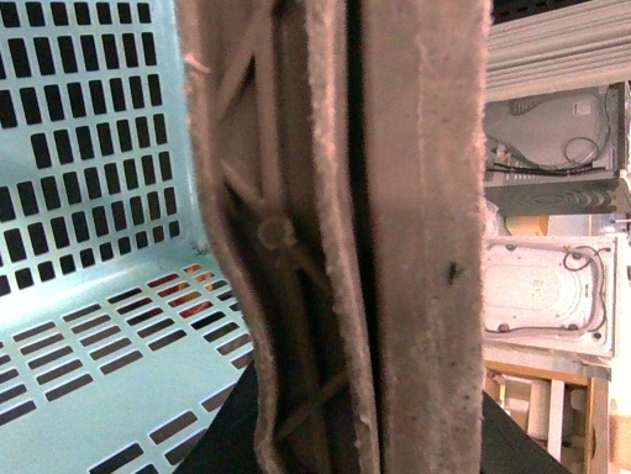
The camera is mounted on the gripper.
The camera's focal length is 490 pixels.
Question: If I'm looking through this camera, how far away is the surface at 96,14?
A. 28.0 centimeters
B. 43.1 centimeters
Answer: A

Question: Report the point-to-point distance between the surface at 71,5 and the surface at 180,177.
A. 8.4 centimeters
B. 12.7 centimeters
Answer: B

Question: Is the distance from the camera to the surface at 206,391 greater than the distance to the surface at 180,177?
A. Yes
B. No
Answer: B

